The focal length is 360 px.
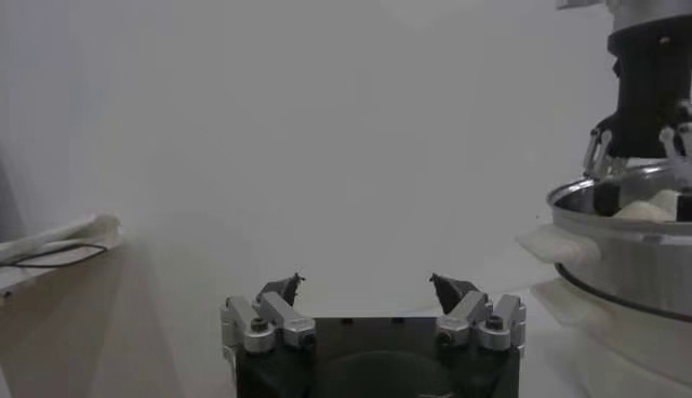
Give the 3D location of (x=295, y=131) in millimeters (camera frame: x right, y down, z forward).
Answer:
(-91, -120, 621)

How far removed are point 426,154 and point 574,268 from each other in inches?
13.32

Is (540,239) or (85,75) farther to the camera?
(85,75)

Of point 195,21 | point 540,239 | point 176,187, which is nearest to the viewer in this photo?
point 540,239

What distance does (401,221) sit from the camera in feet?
2.15

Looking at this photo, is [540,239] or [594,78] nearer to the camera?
[540,239]

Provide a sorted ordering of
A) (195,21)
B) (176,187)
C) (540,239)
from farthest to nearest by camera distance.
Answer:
(176,187)
(195,21)
(540,239)

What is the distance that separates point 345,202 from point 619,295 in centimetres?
42.9

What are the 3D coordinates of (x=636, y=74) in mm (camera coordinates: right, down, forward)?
(248, -108, 302)

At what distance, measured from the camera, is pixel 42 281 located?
66.8cm

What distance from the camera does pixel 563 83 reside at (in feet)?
2.00

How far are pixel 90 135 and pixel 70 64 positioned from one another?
119 millimetres

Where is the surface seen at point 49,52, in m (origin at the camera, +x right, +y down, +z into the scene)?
(-0.499, -0.247, 0.589)

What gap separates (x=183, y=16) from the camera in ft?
1.91

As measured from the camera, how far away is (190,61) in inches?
23.44

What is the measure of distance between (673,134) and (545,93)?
36.7 cm

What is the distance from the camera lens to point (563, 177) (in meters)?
0.64

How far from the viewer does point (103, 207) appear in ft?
2.10

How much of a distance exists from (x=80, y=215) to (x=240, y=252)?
297 millimetres

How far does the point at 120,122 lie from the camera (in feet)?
2.01

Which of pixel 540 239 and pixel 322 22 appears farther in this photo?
pixel 322 22

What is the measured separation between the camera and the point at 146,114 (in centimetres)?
61.0

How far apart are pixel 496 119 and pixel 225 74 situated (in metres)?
0.47
